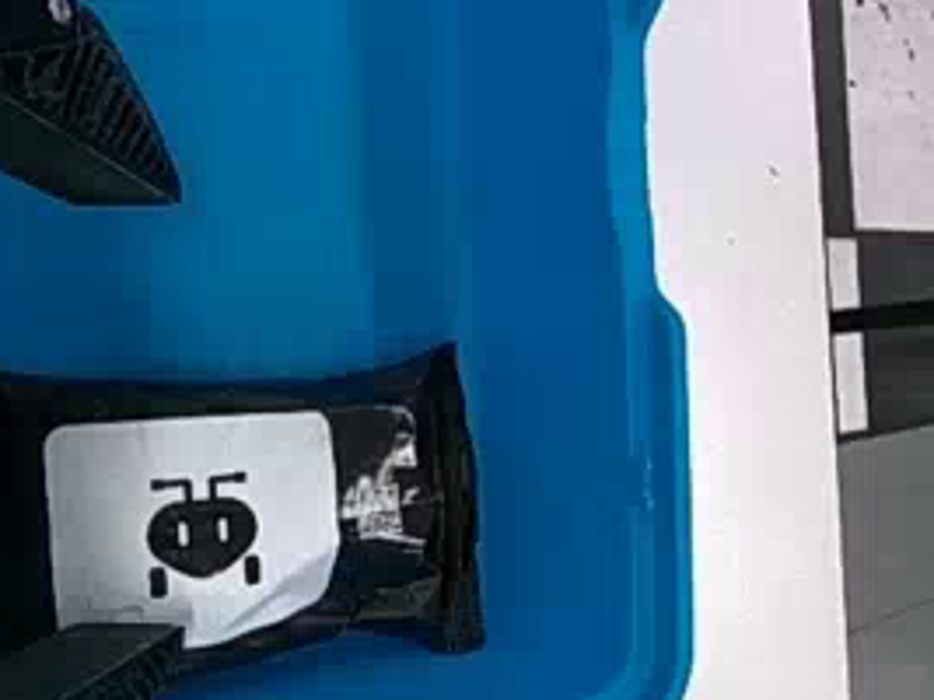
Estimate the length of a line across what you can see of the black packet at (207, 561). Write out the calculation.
Physical size ≈ 6.7 cm
Edge pixels: (204, 388), (209, 668)
Size in the image = √((209 − 204)² + (668 − 388)²) = 280 px
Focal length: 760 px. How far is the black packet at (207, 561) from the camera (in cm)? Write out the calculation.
Distance from the camera = focal length × physical size ÷ size in the image = 760 × 6.7 ÷ 280 = 18.2 cm
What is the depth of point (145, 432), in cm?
17.2
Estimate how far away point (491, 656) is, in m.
0.22
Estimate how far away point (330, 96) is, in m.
0.23
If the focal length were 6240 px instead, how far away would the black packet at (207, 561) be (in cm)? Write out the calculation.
Distance from the camera = focal length × physical size ÷ size in the image = 6240 × 6.7 ÷ 280 = 149.3 cm
